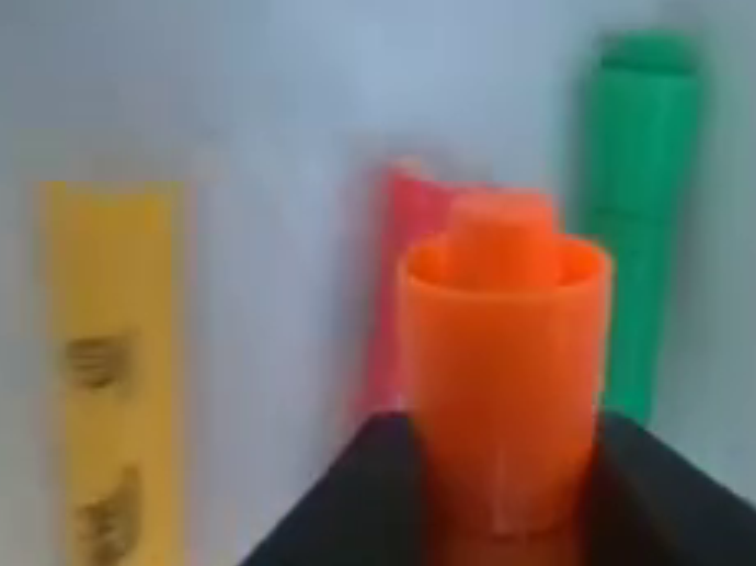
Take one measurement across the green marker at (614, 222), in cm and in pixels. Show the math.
True span ≈ 1.6 cm
Edges: (577, 220), (675, 227)
Span in the image = √((675 − 577)² + (227 − 220)²) = 98 px
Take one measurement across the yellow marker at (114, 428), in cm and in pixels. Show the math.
True span ≈ 1.8 cm
Edges: (62, 429), (183, 428)
Span in the image = √((183 − 62)² + (429 − 428)²) = 121 px
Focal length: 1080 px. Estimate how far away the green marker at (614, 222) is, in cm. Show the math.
Distance = focal length × true span ÷ span in the image = 1080 × 1.6 ÷ 98 = 17.6 cm
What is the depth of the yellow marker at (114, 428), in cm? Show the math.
Distance = focal length × true span ÷ span in the image = 1080 × 1.8 ÷ 121 = 16.1 cm
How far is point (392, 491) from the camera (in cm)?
8.7
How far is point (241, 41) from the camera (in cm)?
15.3
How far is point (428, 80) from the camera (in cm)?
16.6
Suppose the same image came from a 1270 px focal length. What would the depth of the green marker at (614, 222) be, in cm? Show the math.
Distance = focal length × true span ÷ span in the image = 1270 × 1.6 ÷ 98 = 20.7 cm
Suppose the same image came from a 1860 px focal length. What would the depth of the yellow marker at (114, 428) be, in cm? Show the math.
Distance = focal length × true span ÷ span in the image = 1860 × 1.8 ÷ 121 = 27.7 cm
